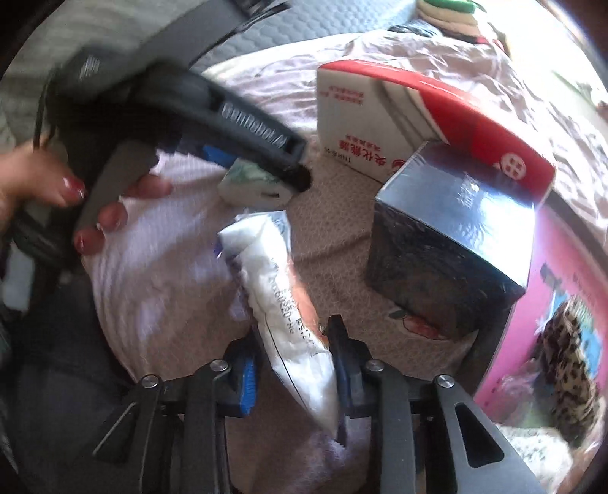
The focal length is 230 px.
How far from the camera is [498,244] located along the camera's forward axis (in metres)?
0.060

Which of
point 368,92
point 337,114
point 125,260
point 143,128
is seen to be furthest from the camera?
point 125,260

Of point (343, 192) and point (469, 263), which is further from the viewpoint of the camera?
point (343, 192)

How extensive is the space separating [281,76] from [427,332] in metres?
0.379

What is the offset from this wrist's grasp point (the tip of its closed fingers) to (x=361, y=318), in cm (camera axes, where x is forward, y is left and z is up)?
(-1.5, -3.0, 0.7)

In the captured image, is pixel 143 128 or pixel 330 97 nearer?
pixel 143 128

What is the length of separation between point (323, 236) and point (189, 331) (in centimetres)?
9.8

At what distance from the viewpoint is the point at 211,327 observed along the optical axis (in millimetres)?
119

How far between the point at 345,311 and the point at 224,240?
0.231 feet

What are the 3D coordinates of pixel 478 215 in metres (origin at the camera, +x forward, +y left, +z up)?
(0.068, -0.067, 0.017)

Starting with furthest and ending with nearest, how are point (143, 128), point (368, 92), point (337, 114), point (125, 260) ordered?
1. point (125, 260)
2. point (337, 114)
3. point (368, 92)
4. point (143, 128)

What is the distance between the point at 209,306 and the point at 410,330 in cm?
11.0

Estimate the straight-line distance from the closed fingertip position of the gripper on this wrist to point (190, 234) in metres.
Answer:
0.098

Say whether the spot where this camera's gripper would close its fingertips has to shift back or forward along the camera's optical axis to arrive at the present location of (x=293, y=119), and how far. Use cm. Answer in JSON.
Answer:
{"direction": "forward", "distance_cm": 8.1}

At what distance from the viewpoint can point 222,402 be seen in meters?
0.062

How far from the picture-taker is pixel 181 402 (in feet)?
0.197

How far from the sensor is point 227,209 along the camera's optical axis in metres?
0.159

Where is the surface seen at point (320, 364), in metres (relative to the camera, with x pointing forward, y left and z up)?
(0.076, -0.007, -0.036)

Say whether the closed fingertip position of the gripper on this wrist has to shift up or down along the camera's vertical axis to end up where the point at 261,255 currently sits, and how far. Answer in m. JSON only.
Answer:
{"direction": "up", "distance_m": 0.038}

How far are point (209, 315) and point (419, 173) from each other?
0.417ft

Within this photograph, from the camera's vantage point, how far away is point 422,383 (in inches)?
2.67

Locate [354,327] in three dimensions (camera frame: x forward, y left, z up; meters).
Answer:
(0.113, -0.028, -0.034)

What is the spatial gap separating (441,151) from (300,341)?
104 millimetres

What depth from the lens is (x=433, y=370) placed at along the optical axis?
9.3 cm

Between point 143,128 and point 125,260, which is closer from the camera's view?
point 143,128

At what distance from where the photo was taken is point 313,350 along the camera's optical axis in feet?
0.249

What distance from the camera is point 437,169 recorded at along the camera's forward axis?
0.273 ft
